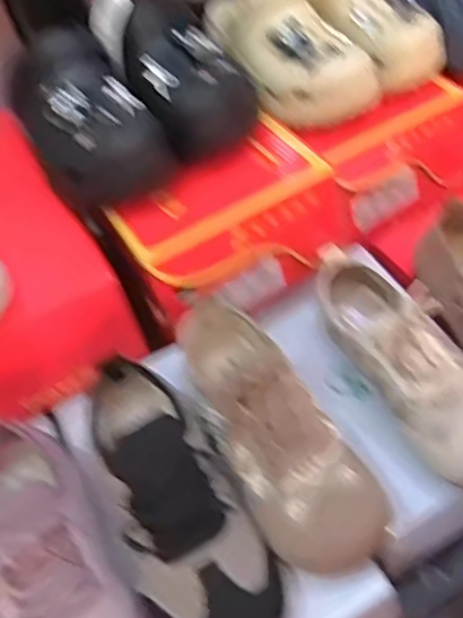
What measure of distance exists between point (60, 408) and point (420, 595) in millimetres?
346

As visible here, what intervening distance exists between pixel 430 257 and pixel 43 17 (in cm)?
48.7

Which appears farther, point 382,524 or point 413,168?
point 413,168

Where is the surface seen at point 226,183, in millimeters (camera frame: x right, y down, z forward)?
(-2, -109, 568)

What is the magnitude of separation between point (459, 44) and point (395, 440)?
420 mm

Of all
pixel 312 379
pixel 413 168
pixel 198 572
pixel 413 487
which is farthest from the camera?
pixel 413 168

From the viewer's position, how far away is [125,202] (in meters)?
0.560

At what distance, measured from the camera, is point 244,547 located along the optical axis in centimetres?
42.2

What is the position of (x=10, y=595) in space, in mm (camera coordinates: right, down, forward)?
(-131, 174, 419)

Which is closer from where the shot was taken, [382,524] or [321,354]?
[382,524]

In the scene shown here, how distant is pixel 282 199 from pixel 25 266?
0.714ft

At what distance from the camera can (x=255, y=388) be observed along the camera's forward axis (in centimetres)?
43.3

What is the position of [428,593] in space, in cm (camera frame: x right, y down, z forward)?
(17.0, 24.6, 54.0)

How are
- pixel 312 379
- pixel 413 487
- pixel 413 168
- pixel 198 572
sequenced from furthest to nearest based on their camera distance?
pixel 413 168
pixel 312 379
pixel 413 487
pixel 198 572

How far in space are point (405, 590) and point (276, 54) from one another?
0.495m

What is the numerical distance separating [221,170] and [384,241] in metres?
0.218

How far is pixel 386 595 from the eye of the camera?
1.395ft

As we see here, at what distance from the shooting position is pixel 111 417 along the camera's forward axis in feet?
1.686

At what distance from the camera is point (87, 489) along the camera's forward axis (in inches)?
19.01

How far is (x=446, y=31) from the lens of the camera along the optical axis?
0.652 metres

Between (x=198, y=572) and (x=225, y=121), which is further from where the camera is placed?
(x=225, y=121)

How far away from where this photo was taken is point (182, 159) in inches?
21.81

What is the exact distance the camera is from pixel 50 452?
485 millimetres
